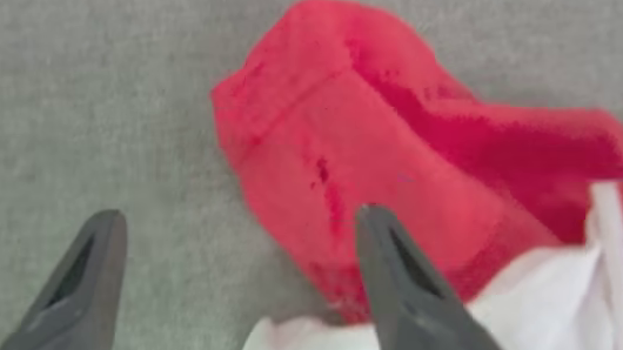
Operator: What depth does the camera see the surface at (0, 5) at?
Robot: 16.0 centimeters.
Operator: Please report the distance between the lens and the surface at (293, 294).
Robot: 17.5 centimeters.
Operator: Using depth, how far is the surface at (174, 32) from the surface at (219, 229)?
Robot: 6.2 centimeters.
Operator: Depth estimate for the surface at (246, 49), please.
Robot: 17.7 centimeters.
Operator: So how far away from us is the surface at (180, 249) in this picture?
Robot: 16.7 centimeters.
